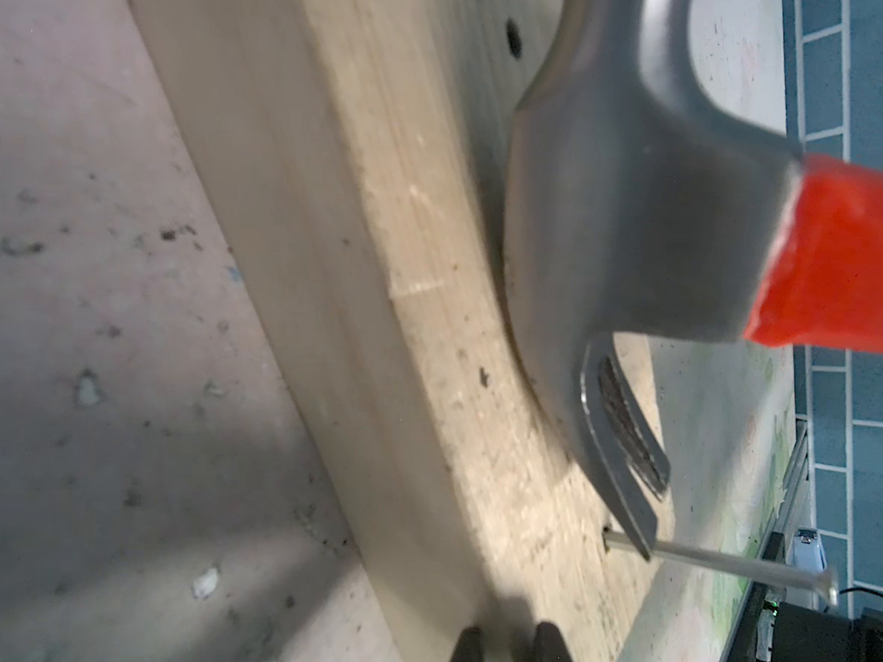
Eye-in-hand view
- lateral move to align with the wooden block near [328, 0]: left: 2.2 centimeters
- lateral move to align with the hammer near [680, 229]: right: 2.3 centimeters
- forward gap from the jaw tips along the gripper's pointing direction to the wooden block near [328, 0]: 0.9 centimeters
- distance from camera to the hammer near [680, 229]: 6.7 centimeters
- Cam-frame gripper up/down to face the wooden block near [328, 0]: up
